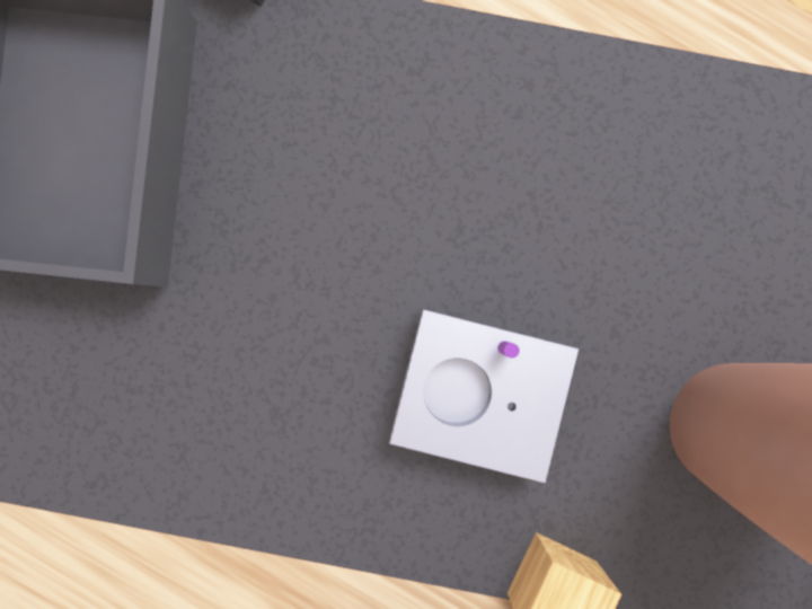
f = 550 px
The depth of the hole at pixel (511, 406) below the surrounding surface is 8 millimetres.
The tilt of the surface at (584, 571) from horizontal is 90°.
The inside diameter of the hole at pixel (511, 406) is 5 millimetres.
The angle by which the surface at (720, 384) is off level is 85°.
